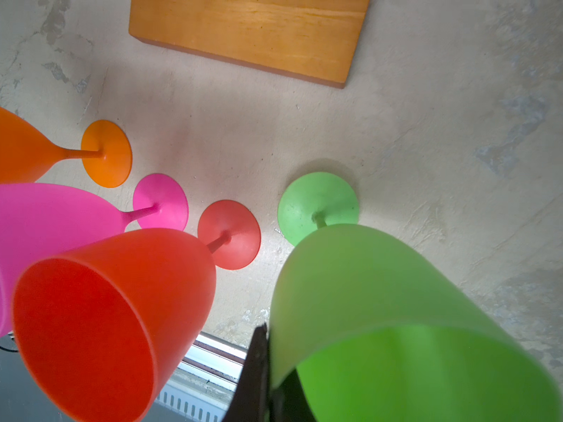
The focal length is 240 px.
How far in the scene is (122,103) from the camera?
0.846 ft

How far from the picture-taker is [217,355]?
11.72 inches

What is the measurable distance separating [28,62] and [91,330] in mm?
339

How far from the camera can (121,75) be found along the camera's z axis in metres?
0.251

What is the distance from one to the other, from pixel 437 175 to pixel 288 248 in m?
0.148

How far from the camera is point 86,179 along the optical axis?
28.8cm

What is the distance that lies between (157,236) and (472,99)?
252 mm

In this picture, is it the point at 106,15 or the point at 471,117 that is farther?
the point at 106,15

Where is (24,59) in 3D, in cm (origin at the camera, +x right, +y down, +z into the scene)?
(-32.0, -17.7, 27.4)

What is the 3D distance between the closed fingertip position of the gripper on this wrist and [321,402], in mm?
51

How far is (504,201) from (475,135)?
56 mm

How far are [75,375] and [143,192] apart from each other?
188mm

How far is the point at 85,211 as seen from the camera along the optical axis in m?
0.154

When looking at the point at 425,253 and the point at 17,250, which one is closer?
the point at 17,250

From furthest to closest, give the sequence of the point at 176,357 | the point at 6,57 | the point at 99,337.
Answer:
1. the point at 6,57
2. the point at 99,337
3. the point at 176,357

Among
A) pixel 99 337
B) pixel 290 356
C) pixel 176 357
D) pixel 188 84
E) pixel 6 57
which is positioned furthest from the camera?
pixel 6 57

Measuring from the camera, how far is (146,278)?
10.4 centimetres

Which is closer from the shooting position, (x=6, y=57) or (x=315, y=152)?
(x=315, y=152)

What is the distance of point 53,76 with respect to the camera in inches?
10.62

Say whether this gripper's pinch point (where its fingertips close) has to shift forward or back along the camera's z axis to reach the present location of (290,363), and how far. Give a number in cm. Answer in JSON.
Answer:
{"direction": "back", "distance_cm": 3.0}

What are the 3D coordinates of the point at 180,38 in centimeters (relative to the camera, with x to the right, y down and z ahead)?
(-9.4, -14.9, 21.2)

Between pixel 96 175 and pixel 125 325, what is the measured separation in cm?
21.0

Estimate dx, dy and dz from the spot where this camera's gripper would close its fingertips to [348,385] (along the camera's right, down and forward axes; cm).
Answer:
(4.1, 3.5, 3.2)

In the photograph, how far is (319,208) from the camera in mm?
223

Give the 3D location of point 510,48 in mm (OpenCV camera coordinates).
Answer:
(170, -114, 186)

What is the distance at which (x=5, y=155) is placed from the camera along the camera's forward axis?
0.539 ft

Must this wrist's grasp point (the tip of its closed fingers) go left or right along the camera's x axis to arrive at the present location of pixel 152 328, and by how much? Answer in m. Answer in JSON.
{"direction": "left", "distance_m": 0.046}
